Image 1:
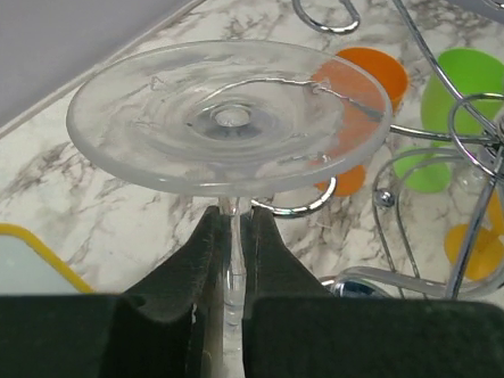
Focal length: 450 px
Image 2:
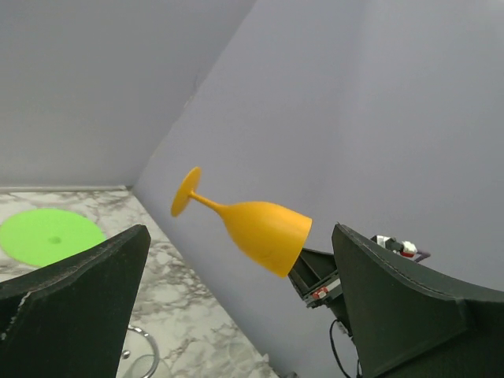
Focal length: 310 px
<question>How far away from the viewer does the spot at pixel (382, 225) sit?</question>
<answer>Approx. 27.5 inches</answer>
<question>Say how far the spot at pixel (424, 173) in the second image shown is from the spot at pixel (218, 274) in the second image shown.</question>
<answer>Approx. 23.7 inches</answer>
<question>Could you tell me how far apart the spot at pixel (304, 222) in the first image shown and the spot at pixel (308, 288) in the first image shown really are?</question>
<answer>Approx. 17.8 inches</answer>
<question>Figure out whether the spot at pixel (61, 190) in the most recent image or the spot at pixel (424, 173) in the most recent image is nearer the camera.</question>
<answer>The spot at pixel (424, 173) in the most recent image</answer>
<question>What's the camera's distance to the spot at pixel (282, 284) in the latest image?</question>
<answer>Approx. 32.5 inches</answer>
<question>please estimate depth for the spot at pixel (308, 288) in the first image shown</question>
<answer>Approx. 3.3 inches</answer>
